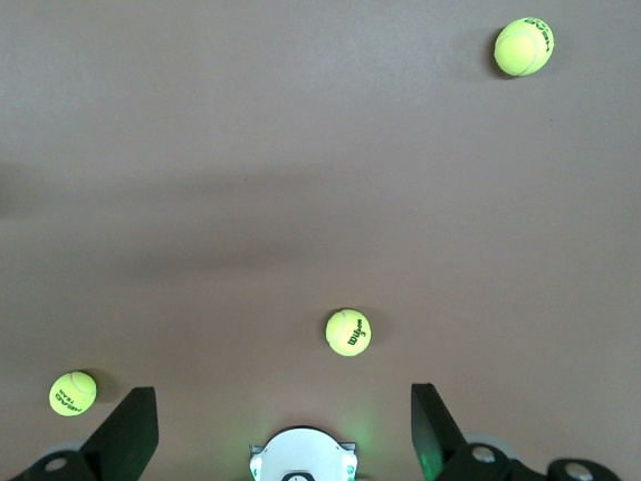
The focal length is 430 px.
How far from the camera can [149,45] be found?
1.866 ft

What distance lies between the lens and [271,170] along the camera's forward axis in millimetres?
621

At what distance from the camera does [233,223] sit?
0.647 m

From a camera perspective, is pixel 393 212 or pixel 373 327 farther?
pixel 373 327

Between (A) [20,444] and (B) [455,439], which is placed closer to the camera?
(B) [455,439]

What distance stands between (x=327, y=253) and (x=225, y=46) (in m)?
0.326

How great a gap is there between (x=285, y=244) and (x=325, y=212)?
3.11 inches

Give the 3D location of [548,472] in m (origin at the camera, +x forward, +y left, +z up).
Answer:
(0.104, -0.054, -0.055)

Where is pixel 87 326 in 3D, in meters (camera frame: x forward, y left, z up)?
(0.701, 0.383, -0.141)

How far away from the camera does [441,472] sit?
0.106 metres

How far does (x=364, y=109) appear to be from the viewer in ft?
1.952

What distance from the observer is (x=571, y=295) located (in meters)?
0.680

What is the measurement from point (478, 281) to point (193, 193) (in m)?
0.454

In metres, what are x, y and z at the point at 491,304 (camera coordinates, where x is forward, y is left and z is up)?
(0.686, -0.270, -0.100)

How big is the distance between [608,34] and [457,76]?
0.199m

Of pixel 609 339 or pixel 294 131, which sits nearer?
pixel 294 131

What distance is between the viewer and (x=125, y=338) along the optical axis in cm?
70.8

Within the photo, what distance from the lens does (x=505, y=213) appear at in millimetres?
640

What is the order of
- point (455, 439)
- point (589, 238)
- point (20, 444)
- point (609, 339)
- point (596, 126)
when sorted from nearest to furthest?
1. point (455, 439)
2. point (596, 126)
3. point (589, 238)
4. point (609, 339)
5. point (20, 444)

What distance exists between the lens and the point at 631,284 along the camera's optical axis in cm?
67.4

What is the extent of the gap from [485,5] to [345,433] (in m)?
0.700

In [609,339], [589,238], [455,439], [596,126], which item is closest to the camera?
[455,439]

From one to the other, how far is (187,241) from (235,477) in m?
0.461
